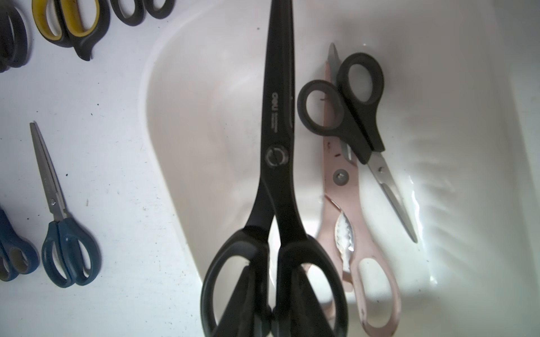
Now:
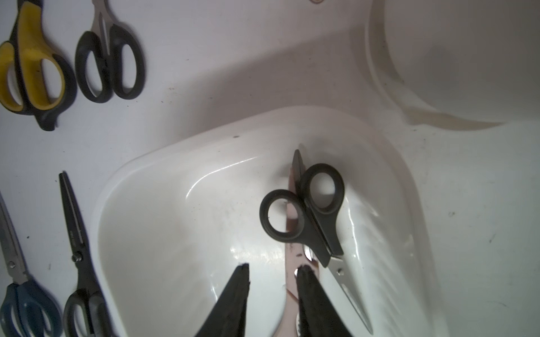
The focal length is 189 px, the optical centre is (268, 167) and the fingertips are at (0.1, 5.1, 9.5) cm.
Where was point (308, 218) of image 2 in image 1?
[347, 109]
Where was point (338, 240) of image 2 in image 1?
[379, 135]
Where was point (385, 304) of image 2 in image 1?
[435, 203]
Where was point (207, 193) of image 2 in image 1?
[239, 107]
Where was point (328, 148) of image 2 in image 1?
[365, 37]
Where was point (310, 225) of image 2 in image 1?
[349, 116]
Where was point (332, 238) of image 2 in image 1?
[373, 132]
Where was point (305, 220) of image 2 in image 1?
[344, 111]
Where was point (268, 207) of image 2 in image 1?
[305, 97]
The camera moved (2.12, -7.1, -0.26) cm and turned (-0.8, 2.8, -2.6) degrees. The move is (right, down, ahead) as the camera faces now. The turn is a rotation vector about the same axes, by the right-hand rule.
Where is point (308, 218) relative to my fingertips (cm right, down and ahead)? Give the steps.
In image 1: (347, 109)
Lens distortion: small
Corrected for the turn = (347, 109) rotated by (0.8, -2.8, 2.6) degrees = (339, 111)
Disparity in y = 111 - 218 = -107 px
Pixels from centre = 111 - 167 = -56 px
Depth = (focal length * move down - pixels from centre * move ahead) / disparity = (189 * (-7.1) - (-56) * (-0.26)) / (-107) = (-1341.9 - 14.56) / (-107) = -1356.46 / (-107) = 12.7 cm
Right of the camera: about 2.6 cm
Down from the camera: about 3.2 cm
Offset = (right, down, depth) - fingertips = (2.6, 3.2, 12.7) - (0.1, 5.1, 9.5) = (2.5, -1.9, 3.2) cm
Would the fingertips close on that exact spot? no
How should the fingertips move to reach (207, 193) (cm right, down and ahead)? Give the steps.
In image 1: (239, 107)
Lens distortion: small
Corrected for the turn = (239, 107) rotated by (0.8, -2.8, 2.6) degrees = (232, 102)
Disparity in y = 102 - 193 = -91 px
Pixels from centre = 102 - 167 = -65 px
Depth = (focal length * move down - pixels from centre * move ahead) / disparity = (189 * (-7.1) - (-65) * (-0.26)) / (-91) = (-1341.9 - 16.9) / (-91) = -1358.8 / (-91) = 14.9 cm
Right of the camera: about -4.8 cm
Down from the camera: about 1.9 cm
Offset = (right, down, depth) - fingertips = (-4.8, 1.9, 14.9) - (0.1, 5.1, 9.5) = (-4.9, -3.2, 5.4) cm
Would the fingertips close on that exact spot? no
